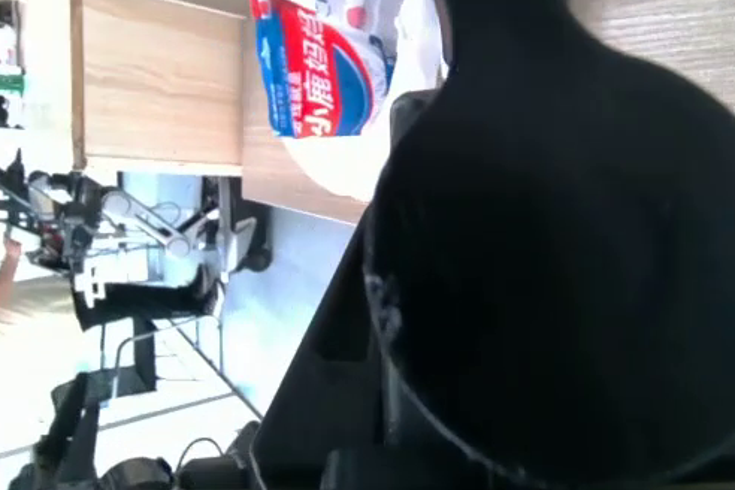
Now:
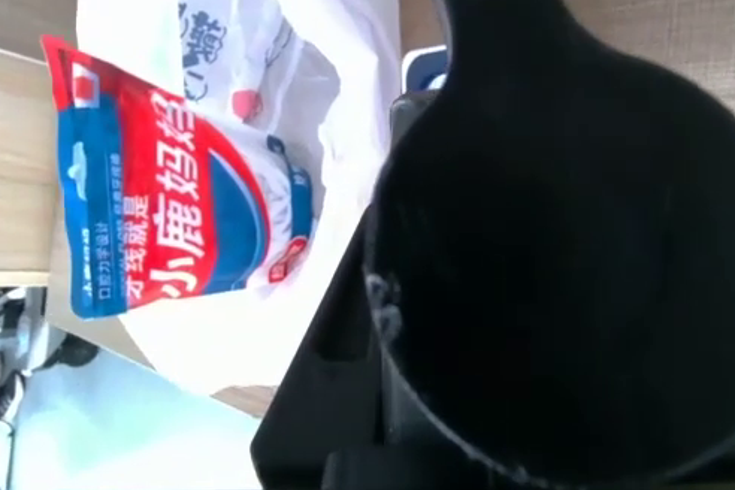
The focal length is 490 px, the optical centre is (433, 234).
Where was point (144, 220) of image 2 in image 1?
[299, 86]
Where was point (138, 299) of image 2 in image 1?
[299, 133]
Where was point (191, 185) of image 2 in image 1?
[324, 66]
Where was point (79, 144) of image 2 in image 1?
[265, 38]
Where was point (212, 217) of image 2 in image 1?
[337, 85]
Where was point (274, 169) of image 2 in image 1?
[374, 55]
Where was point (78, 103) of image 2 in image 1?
[262, 16]
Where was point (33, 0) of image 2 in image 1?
out of view
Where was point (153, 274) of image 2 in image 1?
[306, 118]
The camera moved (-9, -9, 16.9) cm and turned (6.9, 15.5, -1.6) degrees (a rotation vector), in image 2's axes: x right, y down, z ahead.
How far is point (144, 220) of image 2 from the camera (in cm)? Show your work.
Same point in image 1: (299, 86)
Lens distortion: small
Corrected for the turn = (299, 86) rotated by (-6.9, -15.5, 1.6) degrees = (152, 129)
Disparity in y = 129 − 220 = -91 px
Pixels from centre = 129 − 234 = -105 px
Depth = (focal length × move down − pixels from centre × move ahead) / disparity = (490 × (-9) − (-105) × 16.9) / (-91) = (-4410 − (-1774.5)) / (-91) = -2635.5 / (-91) = 29.0 cm
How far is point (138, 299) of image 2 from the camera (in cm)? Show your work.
Same point in image 1: (299, 133)
Lens distortion: small
Corrected for the turn = (299, 133) rotated by (-6.9, -15.5, 1.6) degrees = (148, 179)
Disparity in y = 179 − 299 = -120 px
Pixels from centre = 179 − 234 = -55 px
Depth = (focal length × move down − pixels from centre × move ahead) / disparity = (490 × (-9) − (-55) × 16.9) / (-120) = (-4410 − (-929.5)) / (-120) = -3480.5 / (-120) = 29.0 cm
